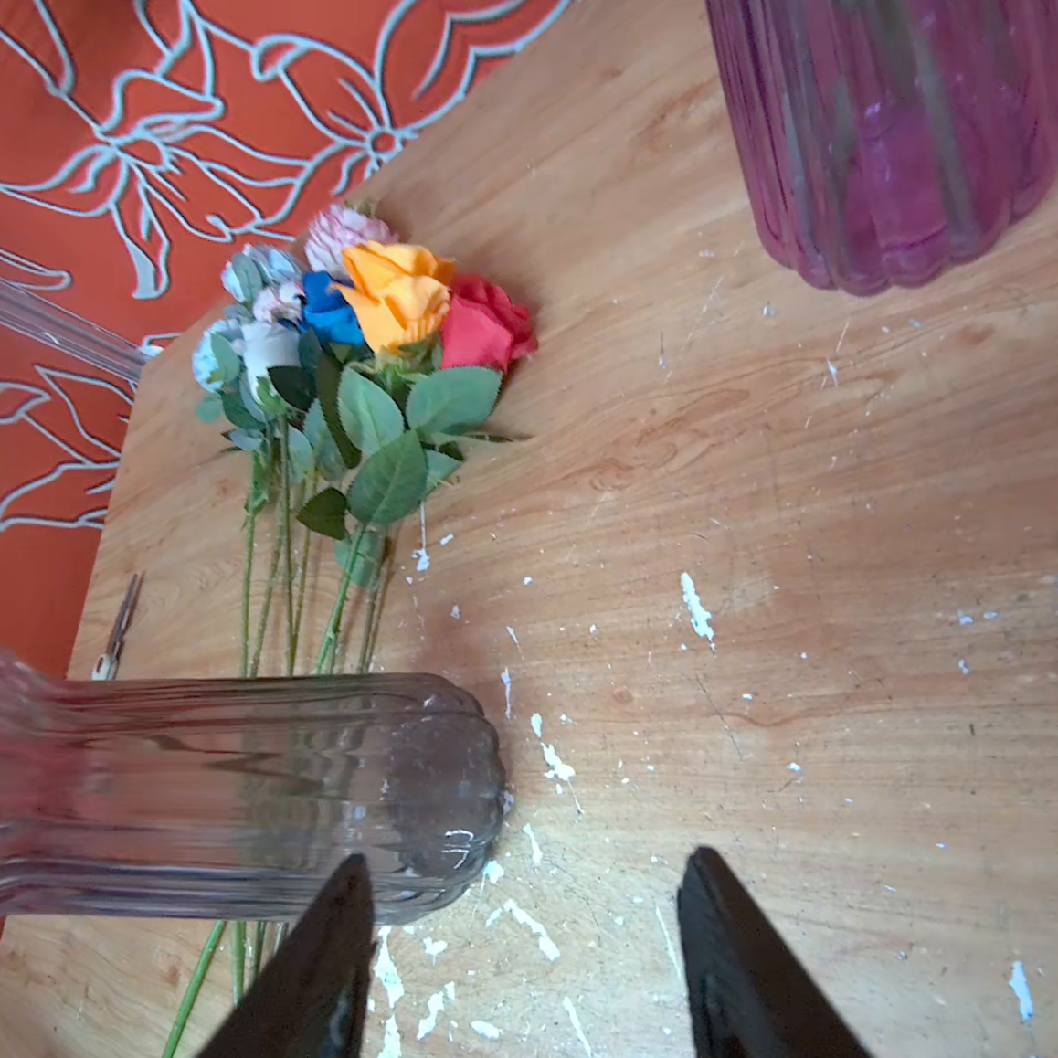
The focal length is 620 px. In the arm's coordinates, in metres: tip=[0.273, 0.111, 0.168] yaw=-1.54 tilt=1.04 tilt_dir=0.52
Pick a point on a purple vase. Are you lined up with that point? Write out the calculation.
Purple vase: pixel (900, 142)
Spot straight below the gripper: (812, 837)
Gap right in the picture ≈ 0.076 m
Gap up in the picture ≈ 0.187 m
Picture right, in the arm's axes = (cos(yaw), sin(yaw)) = (cos(-1.54), sin(-1.54)) = (0.031, -1.000)
Picture up, in the arm's axes = (-sin(yaw), cos(yaw)) = (1.000, 0.031)
Move = gap right · picture right + gap up · picture up = 0.076 · (0.031, -1.000) + 0.187 · (1.000, 0.031) = (0.189, -0.070) m
Goal = tip + move = (0.273, 0.111) + (0.189, -0.070) = (0.462, 0.041) m
Distance to move = √(0.189² + (-0.070)²) = 0.202 m
Lined up (within 0.02 m)? 0.202 ≥ 0.02, so no
